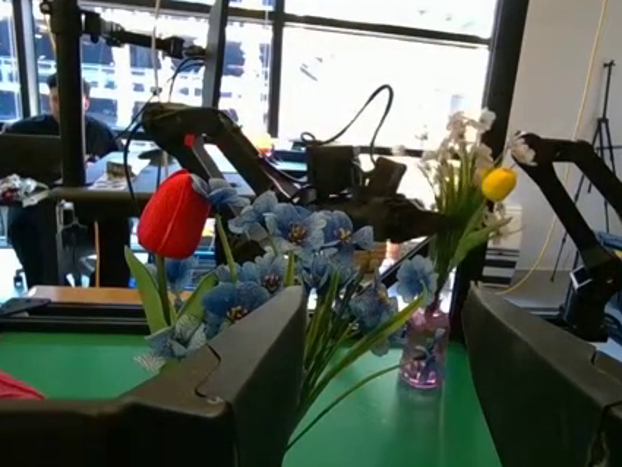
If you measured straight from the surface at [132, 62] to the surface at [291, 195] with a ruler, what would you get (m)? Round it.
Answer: 2.9
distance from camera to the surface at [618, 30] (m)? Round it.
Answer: 3.0
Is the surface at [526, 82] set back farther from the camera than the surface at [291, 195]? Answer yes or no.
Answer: yes
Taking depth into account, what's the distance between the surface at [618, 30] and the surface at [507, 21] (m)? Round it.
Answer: 3.1
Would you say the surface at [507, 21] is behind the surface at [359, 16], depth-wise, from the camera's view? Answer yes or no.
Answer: no
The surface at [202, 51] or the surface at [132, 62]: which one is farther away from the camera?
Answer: surface at [132, 62]
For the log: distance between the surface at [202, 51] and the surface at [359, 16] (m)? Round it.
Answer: 2.3
